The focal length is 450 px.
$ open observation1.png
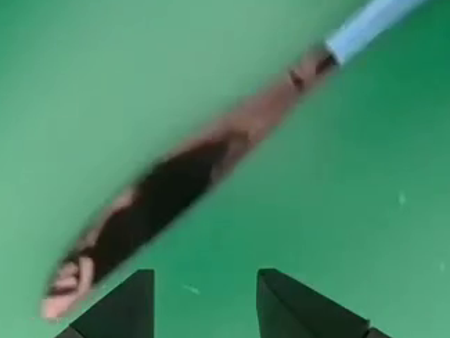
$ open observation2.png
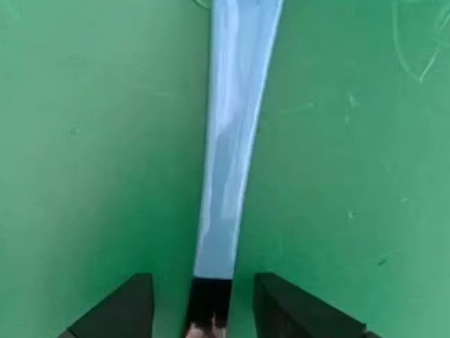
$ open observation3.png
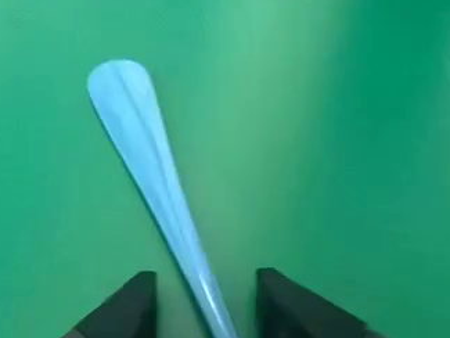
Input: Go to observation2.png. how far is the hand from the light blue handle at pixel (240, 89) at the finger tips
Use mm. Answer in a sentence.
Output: Distance is 49 mm.
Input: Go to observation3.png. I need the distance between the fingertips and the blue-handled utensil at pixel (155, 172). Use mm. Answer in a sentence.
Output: I'd put it at 33 mm.
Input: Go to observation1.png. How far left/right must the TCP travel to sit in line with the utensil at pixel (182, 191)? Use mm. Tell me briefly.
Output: 7 mm to the left, approximately.
